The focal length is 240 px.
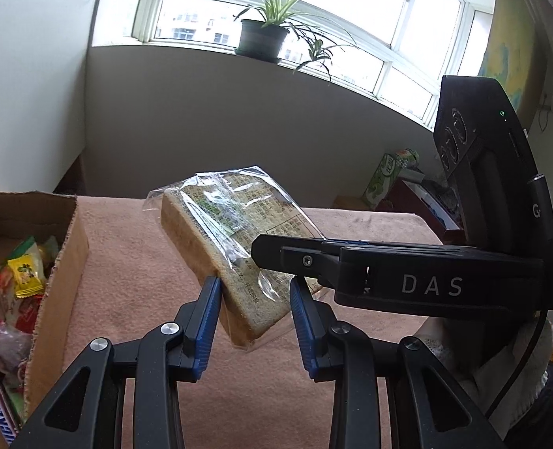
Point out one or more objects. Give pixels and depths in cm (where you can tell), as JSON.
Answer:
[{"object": "pink cloth", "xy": [262, 403], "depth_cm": 15.7}, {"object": "green carton", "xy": [384, 178], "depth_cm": 94.0}, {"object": "potted plant", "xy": [262, 36], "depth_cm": 53.1}, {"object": "cardboard box", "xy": [60, 269], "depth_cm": 13.0}, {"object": "clear printed wrapper", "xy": [230, 242]}]

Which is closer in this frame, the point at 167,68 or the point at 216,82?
the point at 167,68

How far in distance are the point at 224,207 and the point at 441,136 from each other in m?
0.137

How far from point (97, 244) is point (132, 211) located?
67 millimetres

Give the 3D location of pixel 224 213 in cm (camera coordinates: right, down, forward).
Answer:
(-3.2, -0.7, 14.8)

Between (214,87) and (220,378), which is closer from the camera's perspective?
(220,378)

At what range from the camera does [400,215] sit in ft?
1.615

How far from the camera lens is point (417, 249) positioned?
70mm

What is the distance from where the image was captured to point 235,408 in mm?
148

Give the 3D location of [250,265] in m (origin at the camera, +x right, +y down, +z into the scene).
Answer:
(-0.014, 0.023, 0.131)

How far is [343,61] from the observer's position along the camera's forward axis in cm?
132.6

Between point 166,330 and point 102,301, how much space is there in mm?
160

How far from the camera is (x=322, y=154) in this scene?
85.8cm

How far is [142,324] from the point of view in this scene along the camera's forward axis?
0.174 m

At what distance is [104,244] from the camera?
219 millimetres

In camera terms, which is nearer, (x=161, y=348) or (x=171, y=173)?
(x=161, y=348)

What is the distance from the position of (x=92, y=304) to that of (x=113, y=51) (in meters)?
0.650

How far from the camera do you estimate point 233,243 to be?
13.6cm
